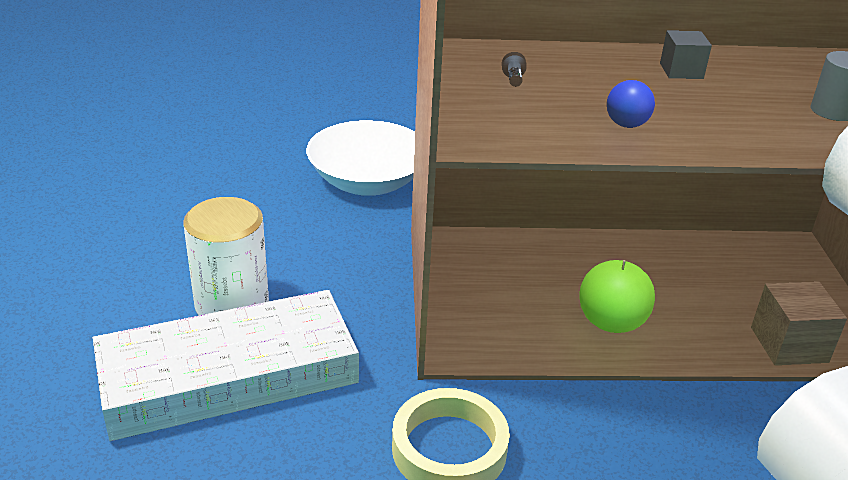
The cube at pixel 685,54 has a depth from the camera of 84.5 centimeters.
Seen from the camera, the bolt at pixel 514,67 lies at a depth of 82.3 centimeters.
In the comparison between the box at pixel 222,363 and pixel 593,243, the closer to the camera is the box at pixel 222,363.
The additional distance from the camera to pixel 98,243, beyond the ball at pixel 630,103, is 25.6 centimeters.
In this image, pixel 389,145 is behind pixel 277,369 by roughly 36.9 centimeters.
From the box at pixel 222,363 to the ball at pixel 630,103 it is 41.5 centimeters.
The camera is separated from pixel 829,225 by 102.9 centimeters.
